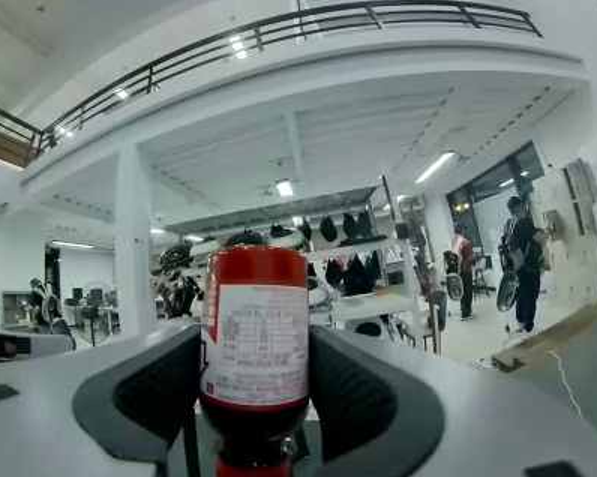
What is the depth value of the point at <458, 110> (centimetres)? 235
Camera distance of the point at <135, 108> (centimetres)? 157
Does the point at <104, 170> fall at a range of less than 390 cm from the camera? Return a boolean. true
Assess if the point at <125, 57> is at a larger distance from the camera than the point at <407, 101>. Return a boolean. true
